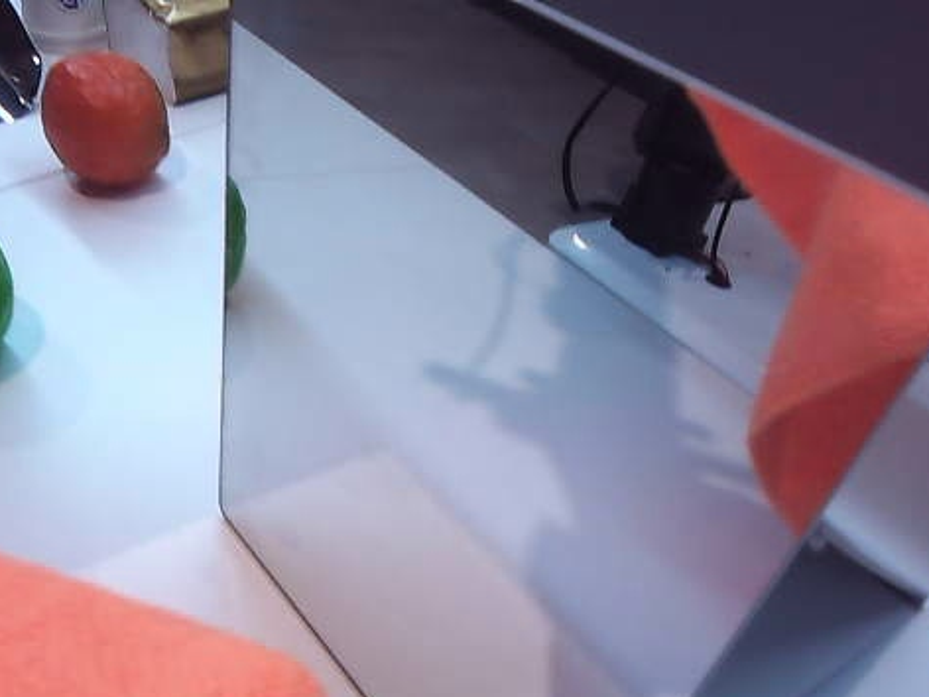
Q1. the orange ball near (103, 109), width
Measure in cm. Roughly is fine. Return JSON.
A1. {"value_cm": 7}

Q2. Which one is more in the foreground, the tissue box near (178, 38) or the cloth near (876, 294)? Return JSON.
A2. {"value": "cloth"}

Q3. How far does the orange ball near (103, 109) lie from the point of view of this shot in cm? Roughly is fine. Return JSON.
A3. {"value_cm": 50}

